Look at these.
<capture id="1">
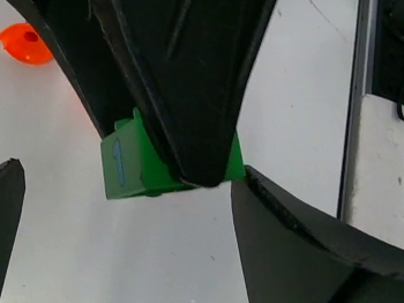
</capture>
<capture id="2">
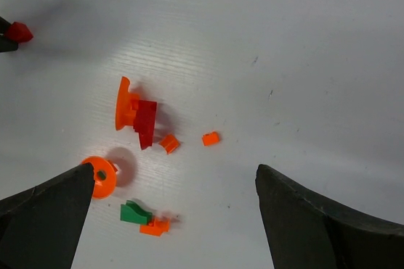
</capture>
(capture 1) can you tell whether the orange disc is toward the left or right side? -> Left
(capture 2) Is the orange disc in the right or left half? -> Left
